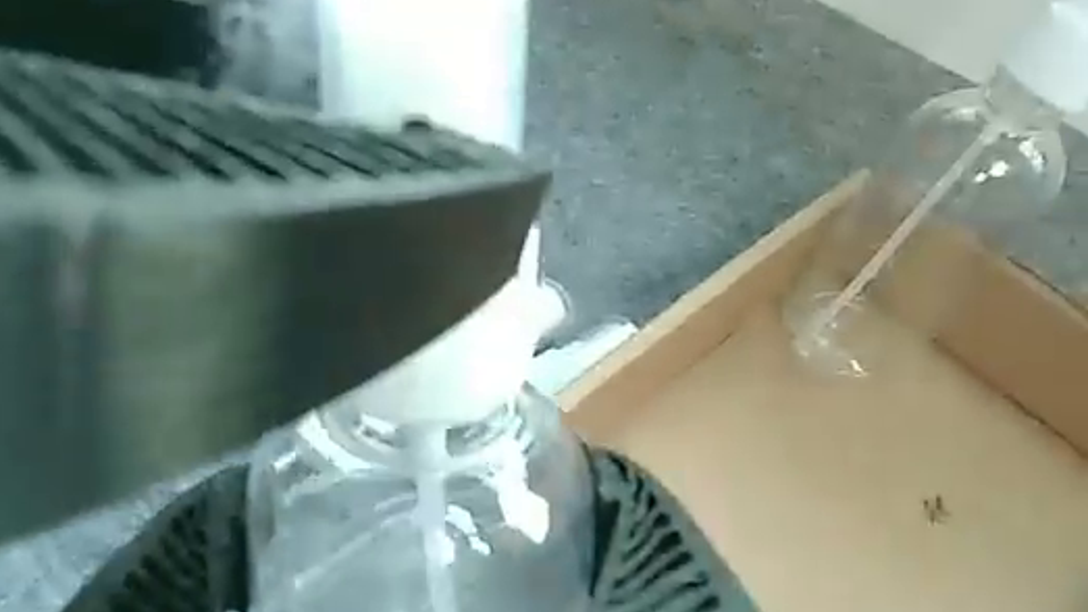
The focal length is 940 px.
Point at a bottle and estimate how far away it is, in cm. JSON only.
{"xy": [976, 165], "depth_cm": 23.5}
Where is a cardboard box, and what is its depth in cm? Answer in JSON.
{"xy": [901, 513], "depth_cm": 28.0}
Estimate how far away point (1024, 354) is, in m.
0.29
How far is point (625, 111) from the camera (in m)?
0.39
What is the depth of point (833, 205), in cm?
30.7
